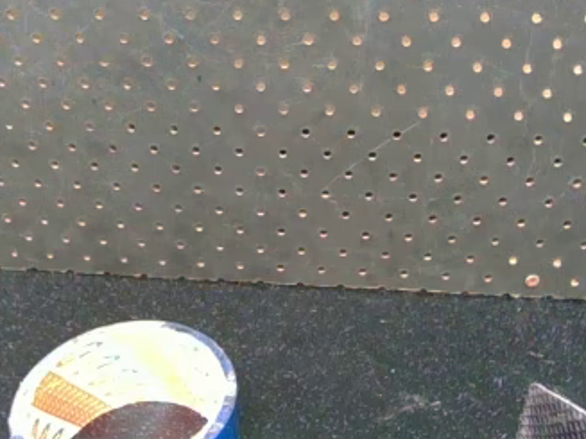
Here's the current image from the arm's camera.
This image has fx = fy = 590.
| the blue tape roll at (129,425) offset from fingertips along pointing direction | 5.0 inches |
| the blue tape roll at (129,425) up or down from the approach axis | down |
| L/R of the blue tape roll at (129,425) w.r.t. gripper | left |
